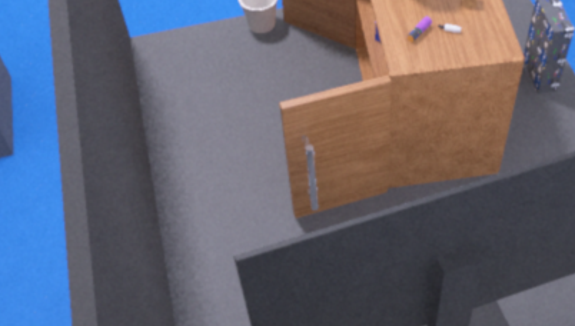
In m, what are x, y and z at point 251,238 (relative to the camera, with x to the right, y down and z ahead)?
(-0.060, 0.126, 1.399)

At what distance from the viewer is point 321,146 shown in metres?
1.27

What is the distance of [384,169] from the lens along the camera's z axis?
1.37 metres

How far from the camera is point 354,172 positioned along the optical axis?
4.435 feet

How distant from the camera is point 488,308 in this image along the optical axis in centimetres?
127.6

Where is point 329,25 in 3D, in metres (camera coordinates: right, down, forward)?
(0.085, -0.276, 1.626)

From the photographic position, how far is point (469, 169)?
141.8 centimetres

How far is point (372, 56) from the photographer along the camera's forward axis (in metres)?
1.42

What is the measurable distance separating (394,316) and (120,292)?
43.0 centimetres

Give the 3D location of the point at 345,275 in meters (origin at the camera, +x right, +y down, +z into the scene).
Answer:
(0.071, 0.136, 0.997)

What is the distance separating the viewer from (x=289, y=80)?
1.60m

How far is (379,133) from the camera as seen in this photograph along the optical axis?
128.7 centimetres

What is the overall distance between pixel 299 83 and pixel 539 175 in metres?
0.72

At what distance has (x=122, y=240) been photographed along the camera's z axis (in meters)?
0.95
